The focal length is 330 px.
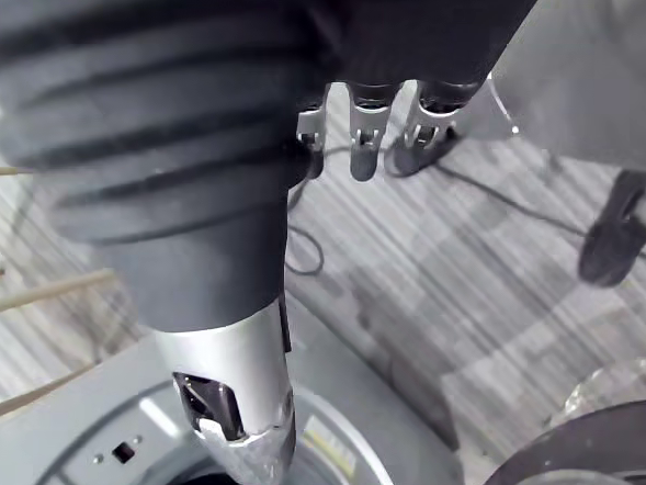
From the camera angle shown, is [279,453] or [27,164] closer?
[27,164]

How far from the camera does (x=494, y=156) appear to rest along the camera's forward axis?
533 millimetres

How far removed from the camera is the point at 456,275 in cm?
58.3

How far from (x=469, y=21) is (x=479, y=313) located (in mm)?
584

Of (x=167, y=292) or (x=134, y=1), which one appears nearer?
(x=134, y=1)

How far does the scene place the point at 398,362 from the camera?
64.5 cm

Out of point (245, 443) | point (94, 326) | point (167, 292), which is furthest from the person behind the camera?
point (94, 326)

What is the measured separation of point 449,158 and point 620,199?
0.789 ft

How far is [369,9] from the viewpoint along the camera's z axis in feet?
0.219

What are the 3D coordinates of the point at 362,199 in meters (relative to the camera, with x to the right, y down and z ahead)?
(0.070, -0.078, 0.601)

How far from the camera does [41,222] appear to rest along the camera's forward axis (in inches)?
31.87

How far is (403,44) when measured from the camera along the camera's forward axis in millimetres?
82

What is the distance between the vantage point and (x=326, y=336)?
2.077 ft

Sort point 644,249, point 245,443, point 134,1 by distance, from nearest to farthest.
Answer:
1. point 134,1
2. point 245,443
3. point 644,249

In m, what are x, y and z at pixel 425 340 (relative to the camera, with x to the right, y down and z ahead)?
(0.188, 0.182, 0.622)

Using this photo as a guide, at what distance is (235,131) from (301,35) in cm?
1.9

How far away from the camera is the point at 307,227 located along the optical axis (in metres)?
0.640

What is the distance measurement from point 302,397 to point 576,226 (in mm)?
483

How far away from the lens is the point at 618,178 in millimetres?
490

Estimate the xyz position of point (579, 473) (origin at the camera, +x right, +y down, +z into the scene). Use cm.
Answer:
(12.4, 11.2, 16.1)

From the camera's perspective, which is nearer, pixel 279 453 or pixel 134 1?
pixel 134 1

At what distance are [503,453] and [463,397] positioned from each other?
0.128m

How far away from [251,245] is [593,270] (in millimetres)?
629
